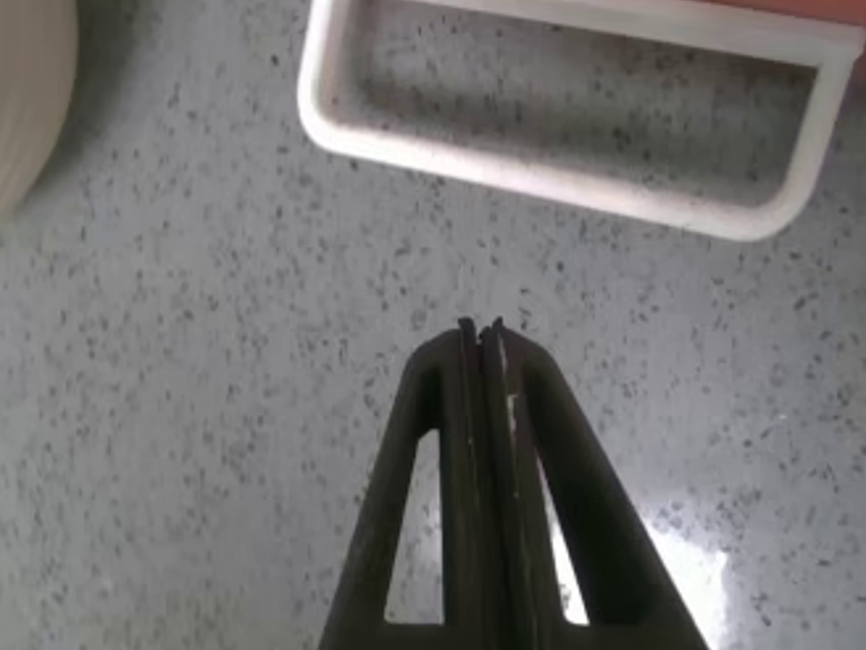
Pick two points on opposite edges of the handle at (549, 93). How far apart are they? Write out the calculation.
Physical size ~ 14.8 cm
Endpoints: (304, 55), (829, 138)
Apparent size = sqrt((829 - 304)**2 + (138 - 55)**2) = 532 px
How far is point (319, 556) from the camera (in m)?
0.330
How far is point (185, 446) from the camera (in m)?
0.340
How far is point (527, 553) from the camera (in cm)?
8.9
